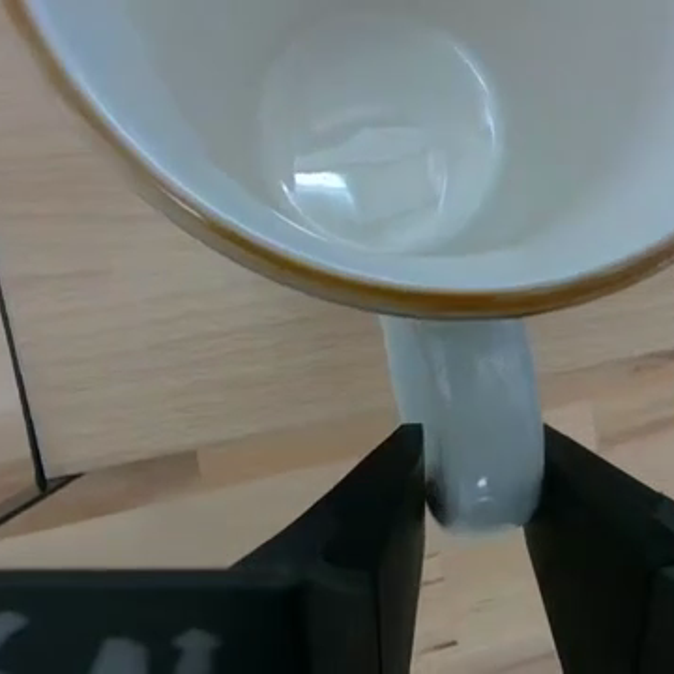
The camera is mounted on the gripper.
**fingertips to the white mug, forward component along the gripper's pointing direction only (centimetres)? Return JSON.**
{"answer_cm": 2.7}

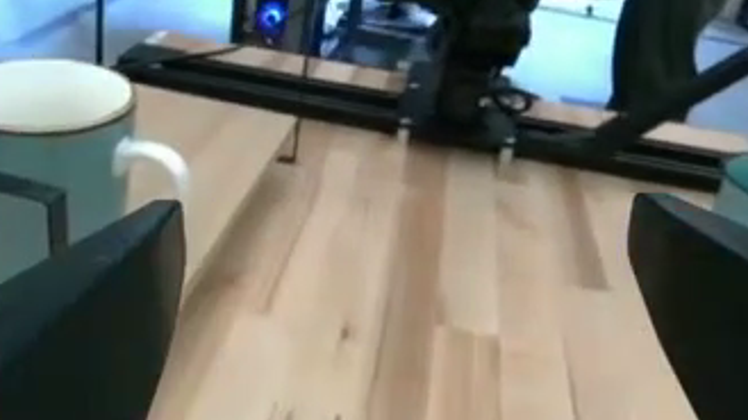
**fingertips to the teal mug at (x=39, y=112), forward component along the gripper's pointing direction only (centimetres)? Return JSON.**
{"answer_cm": 23.8}

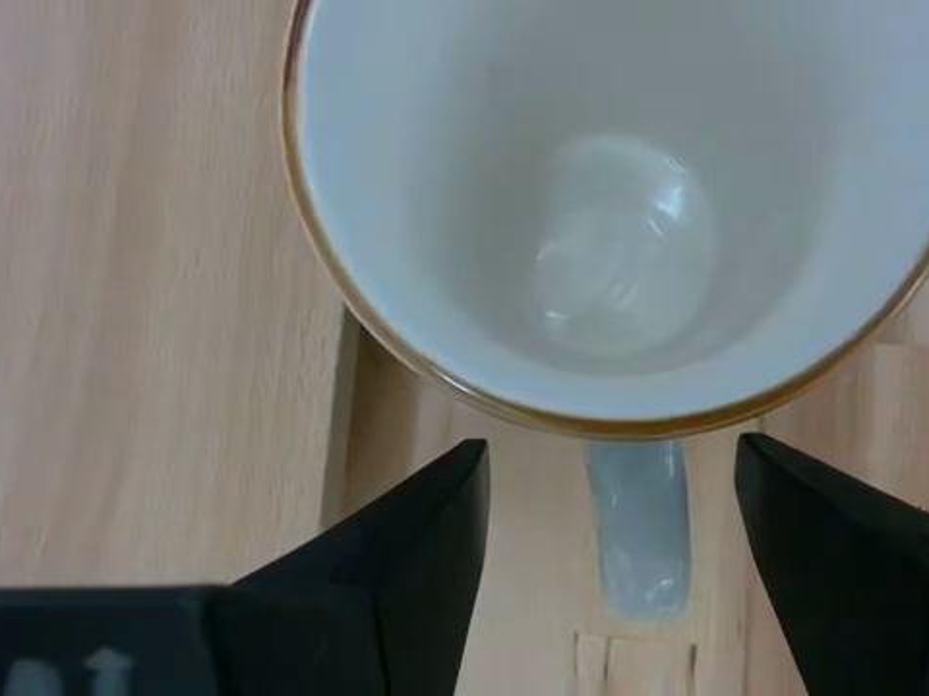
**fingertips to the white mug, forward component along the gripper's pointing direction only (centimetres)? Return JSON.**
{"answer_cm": 5.4}

